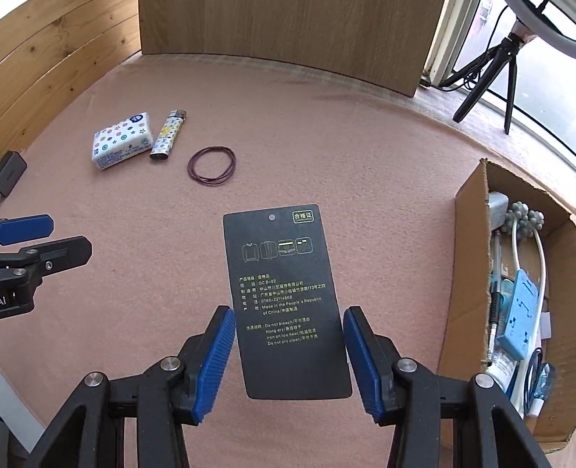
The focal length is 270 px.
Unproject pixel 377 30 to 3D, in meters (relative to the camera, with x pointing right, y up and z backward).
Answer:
(0.133, 0.307, -0.304)

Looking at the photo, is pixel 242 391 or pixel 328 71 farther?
pixel 328 71

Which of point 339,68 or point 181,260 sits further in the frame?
point 339,68

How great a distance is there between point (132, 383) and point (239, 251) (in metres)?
0.08

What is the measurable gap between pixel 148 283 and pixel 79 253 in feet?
0.26

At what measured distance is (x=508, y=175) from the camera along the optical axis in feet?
0.69

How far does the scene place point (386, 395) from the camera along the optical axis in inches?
2.54

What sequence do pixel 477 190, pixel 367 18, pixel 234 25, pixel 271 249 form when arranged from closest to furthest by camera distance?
pixel 271 249 < pixel 477 190 < pixel 367 18 < pixel 234 25

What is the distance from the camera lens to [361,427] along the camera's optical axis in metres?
0.16

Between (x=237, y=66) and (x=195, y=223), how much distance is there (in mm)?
305

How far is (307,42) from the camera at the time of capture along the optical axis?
35.6 cm

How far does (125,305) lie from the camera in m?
0.19

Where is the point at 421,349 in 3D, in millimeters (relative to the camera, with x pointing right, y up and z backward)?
(109, -94, -187)

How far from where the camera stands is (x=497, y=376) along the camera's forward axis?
13.5cm

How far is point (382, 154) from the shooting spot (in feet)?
0.95

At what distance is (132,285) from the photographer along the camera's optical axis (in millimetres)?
203

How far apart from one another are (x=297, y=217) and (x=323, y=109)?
0.24 m

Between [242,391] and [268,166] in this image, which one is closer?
[242,391]

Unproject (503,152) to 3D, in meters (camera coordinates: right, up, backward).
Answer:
(0.360, 0.139, -0.331)

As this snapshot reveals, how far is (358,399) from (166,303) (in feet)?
0.55

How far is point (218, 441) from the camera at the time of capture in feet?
0.49

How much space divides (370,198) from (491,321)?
0.16m

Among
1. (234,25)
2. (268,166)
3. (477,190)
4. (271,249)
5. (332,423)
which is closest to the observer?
(271,249)
